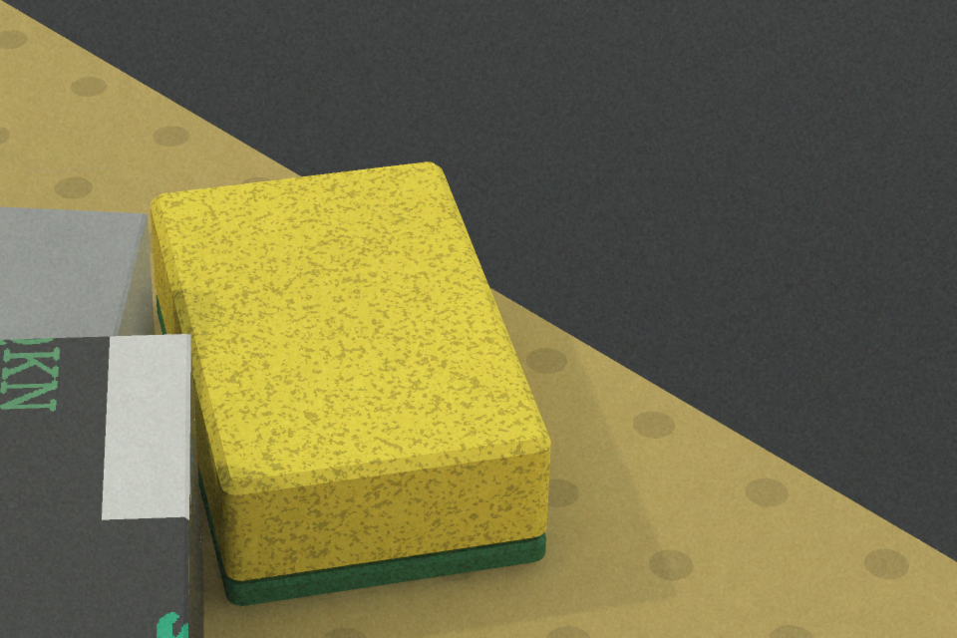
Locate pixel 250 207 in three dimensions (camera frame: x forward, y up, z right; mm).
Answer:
(611, 25, -51)

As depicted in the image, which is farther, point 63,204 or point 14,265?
point 63,204

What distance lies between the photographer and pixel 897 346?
213.1 centimetres

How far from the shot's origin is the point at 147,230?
57.9cm

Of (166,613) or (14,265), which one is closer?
(166,613)

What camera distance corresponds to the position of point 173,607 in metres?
0.466

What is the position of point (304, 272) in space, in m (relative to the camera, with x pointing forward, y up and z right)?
(0.592, 0.010, -0.037)

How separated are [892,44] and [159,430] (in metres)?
2.039

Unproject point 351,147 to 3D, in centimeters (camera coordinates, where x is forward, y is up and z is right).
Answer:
(232.9, 14.6, -10.8)

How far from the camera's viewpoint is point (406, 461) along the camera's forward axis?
54.5 centimetres

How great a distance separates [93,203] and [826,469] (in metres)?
1.400

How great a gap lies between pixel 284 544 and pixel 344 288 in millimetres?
65

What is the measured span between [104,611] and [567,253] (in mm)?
1760

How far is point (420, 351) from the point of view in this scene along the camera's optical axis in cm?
57.2

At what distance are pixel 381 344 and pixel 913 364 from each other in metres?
1.581

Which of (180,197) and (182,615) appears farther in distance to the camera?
(180,197)

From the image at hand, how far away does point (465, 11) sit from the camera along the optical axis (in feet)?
8.217

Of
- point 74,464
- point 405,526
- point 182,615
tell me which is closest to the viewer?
point 182,615

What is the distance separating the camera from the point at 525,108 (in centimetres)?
238.2

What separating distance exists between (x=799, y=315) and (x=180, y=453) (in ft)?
5.547

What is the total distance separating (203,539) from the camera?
574 mm

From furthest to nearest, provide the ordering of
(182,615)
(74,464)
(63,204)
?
(63,204) → (74,464) → (182,615)

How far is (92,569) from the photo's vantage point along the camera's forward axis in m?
0.472
